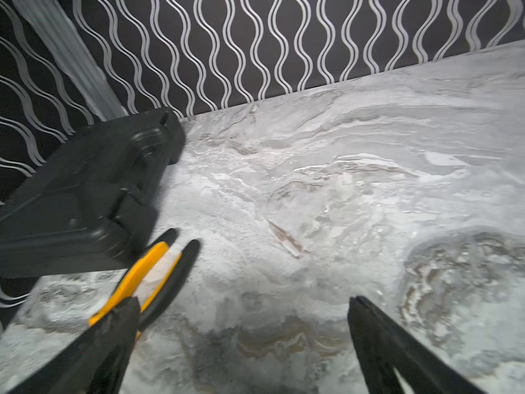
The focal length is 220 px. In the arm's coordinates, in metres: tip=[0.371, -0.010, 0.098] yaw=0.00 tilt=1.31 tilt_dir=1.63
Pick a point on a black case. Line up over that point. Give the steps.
Black case: at (74, 222)
Where the gripper would land: (274, 362)
Gap right in the picture ≈ -0.169 m
Gap up in the picture ≈ 0.094 m
Picture right, in the arm's axes = (cos(yaw), sin(yaw)) = (cos(0.00), sin(0.00)) = (1.000, 0.000)
Picture up, in the arm's axes = (-sin(yaw), cos(yaw)) = (0.000, 1.000)
Move = gap right × picture right + gap up × picture up = -0.169 × (1.000, 0.000) + 0.094 × (0.000, 1.000) = (-0.169, 0.094) m
Target = tip + move = (0.371, -0.010) + (-0.169, 0.094) = (0.202, 0.084) m
Length of the move = √((-0.169)² + 0.094²) = 0.193 m
Lined up to begin with (within 0.02 m)? 0.193 ≥ 0.02, so no
